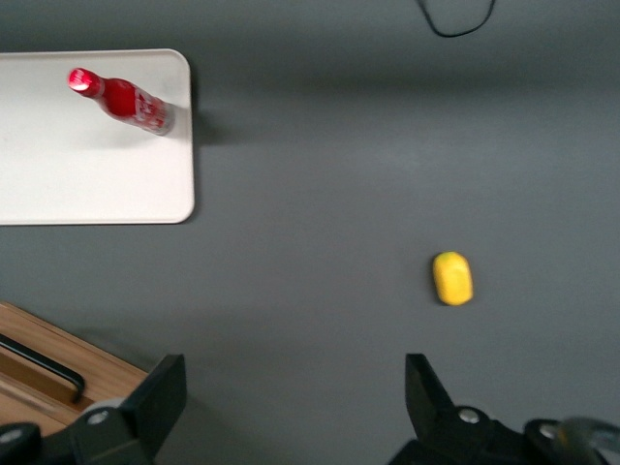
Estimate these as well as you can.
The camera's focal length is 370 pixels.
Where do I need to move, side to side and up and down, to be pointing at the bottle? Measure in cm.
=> left 22.5 and up 17.5
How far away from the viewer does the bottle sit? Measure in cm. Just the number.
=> 44.6
